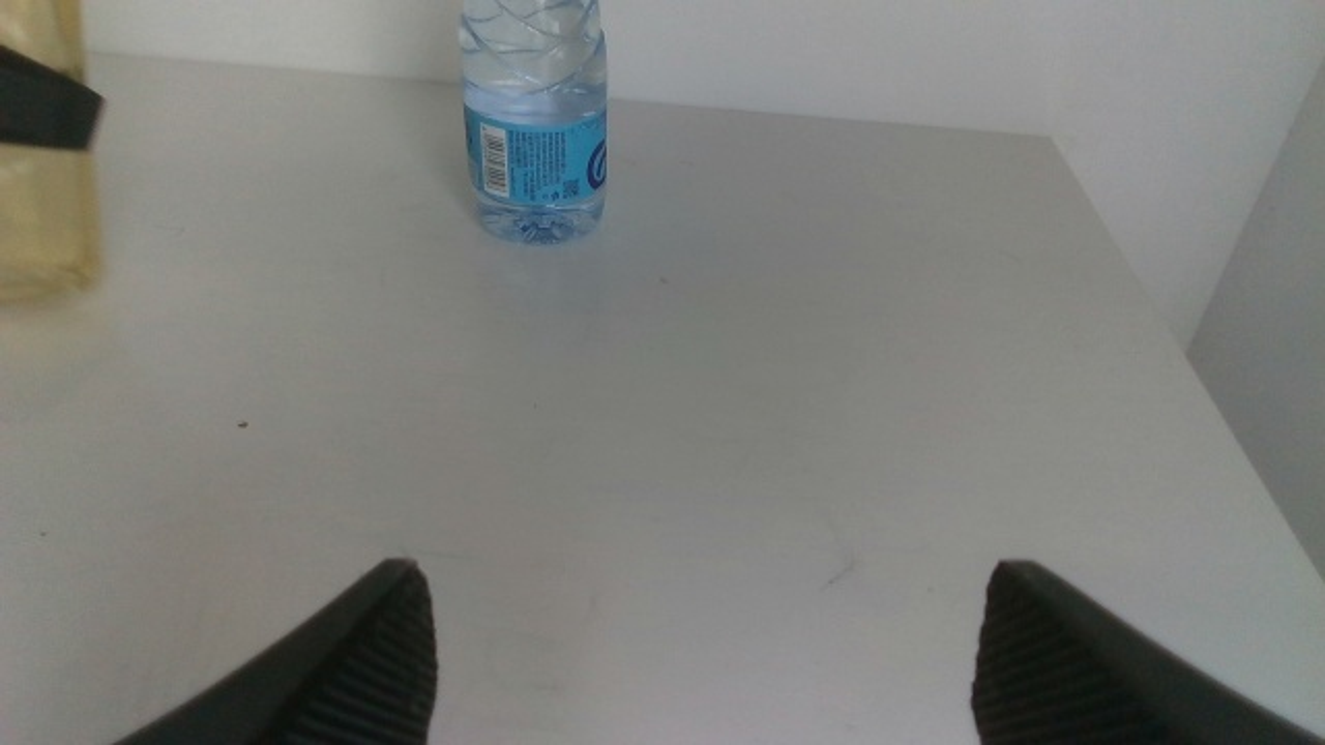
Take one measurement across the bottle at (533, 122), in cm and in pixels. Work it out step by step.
Real size ~ 6.4 cm
Opposite edges: (466, 122), (605, 122)
Size in the image = 605 - 466 = 139 px
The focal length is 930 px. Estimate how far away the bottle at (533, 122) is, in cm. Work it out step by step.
Depth = focal length * real size / size in the image = 930 * 6.4 / 139 = 42.8 cm
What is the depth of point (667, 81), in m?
0.608
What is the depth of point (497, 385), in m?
0.369
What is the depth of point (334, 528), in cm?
30.2
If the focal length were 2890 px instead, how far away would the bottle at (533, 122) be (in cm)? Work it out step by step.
Depth = focal length * real size / size in the image = 2890 * 6.4 / 139 = 133.1 cm
